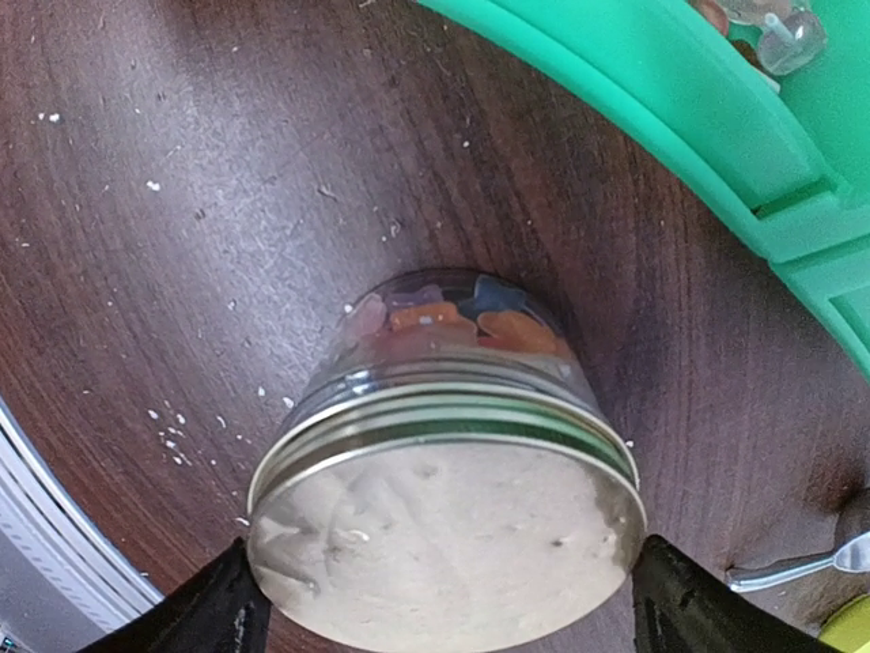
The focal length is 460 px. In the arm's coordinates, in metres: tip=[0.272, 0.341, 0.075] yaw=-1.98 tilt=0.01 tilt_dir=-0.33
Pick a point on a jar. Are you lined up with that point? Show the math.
Jar: at (445, 502)
Where the gripper would land: (449, 570)
Error right in the picture ≈ -0.001 m
Error up in the picture ≈ 0.031 m
Picture right, in the arm's axes = (cos(yaw), sin(yaw)) = (cos(-1.98), sin(-1.98)) = (-0.398, -0.917)
Picture up, in the arm's axes = (-sin(yaw), cos(yaw)) = (0.917, -0.398)
Move = error right × picture right + error up × picture up = -0.001 × (-0.398, -0.917) + 0.031 × (0.917, -0.398) = (0.029, -0.011) m
Target = tip + move = (0.272, 0.341) + (0.029, -0.011) = (0.301, 0.330) m
Length of the move = √(0.029² + (-0.011)²) = 0.031 m
Lined up (within 0.02 m)? 0.031 ≥ 0.02, so no
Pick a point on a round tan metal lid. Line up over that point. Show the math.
Round tan metal lid: at (424, 547)
Where the gripper would land: (449, 570)
Error right in the picture ≈ -0.004 m
Error up in the picture ≈ 0.020 m
Picture right, in the arm's axes = (cos(yaw), sin(yaw)) = (cos(-1.98), sin(-1.98)) = (-0.398, -0.917)
Picture up, in the arm's axes = (-sin(yaw), cos(yaw)) = (0.917, -0.398)
Move = error right × picture right + error up × picture up = -0.004 × (-0.398, -0.917) + 0.020 × (0.917, -0.398) = (0.020, -0.004) m
Target = tip + move = (0.272, 0.341) + (0.020, -0.004) = (0.292, 0.337) m
Length of the move = √(0.020² + (-0.004)²) = 0.02040 m
Lined up before the move (within 0.02 m)? 0.02040 ≥ 0.02, so no
